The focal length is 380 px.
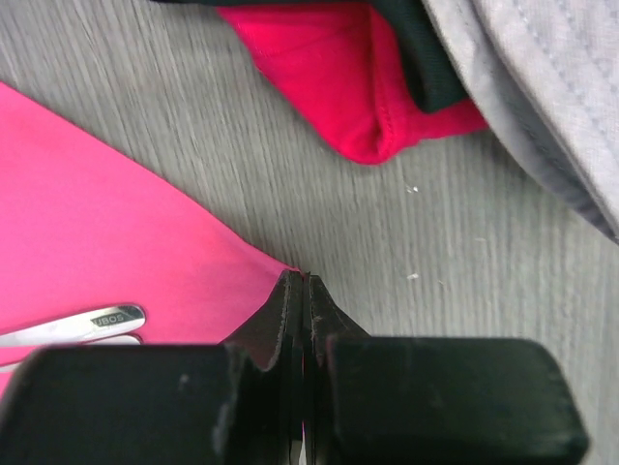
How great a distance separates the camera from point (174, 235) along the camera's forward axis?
0.506 feet

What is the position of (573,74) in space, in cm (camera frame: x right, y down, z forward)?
(5.7, -3.5, 8.1)

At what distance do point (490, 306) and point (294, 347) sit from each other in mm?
101

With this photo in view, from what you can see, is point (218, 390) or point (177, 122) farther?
point (177, 122)

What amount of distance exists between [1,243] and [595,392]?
262 millimetres

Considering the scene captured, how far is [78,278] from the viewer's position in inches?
6.56

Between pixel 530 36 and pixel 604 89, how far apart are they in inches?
0.79

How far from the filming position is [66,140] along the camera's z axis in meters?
0.147

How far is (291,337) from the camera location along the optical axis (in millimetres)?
85

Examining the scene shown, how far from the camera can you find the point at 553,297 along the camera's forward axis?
14.4 cm

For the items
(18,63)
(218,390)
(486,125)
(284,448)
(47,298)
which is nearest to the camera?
(218,390)

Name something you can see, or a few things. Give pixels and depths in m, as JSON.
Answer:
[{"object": "red cloth", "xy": [348, 87], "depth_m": 0.119}, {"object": "utensils", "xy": [111, 318], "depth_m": 0.169}]

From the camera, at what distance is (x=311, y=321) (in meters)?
0.094

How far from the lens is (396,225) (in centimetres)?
14.3

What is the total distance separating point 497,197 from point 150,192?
0.431ft

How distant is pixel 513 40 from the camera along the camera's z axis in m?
0.082

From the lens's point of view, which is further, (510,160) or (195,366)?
(510,160)

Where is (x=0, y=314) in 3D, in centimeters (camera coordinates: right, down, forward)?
(-14.8, 3.8, 17.9)
